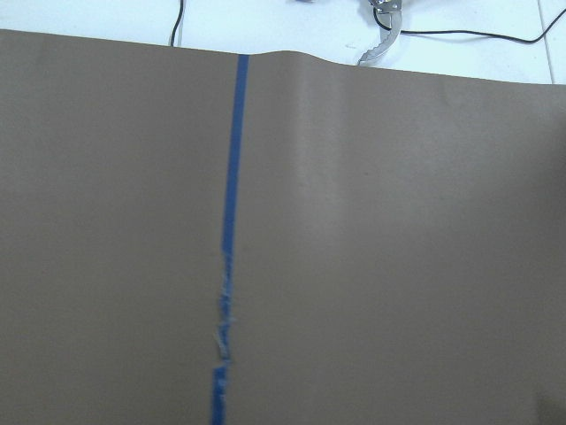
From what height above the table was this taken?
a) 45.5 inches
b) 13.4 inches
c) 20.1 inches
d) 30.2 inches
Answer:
b
